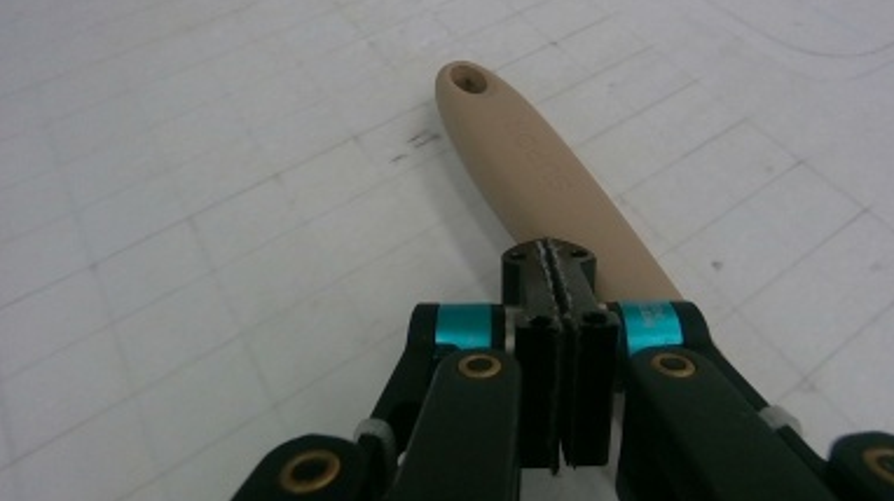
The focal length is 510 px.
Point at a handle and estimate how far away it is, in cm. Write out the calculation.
Position in the image: (523, 136)
Opposite edges: (506, 226), (584, 166)
Size in pixels = √((584 − 506)² + (226 − 166)²) = 98 px
True size ≈ 2.0 cm
Distance from the camera = focal length × true size ÷ size in pixels = 510 × 2.0 ÷ 98 = 10.4 cm
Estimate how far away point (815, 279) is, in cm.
11.7
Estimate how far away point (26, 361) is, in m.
0.112
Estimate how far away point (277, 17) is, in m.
0.172
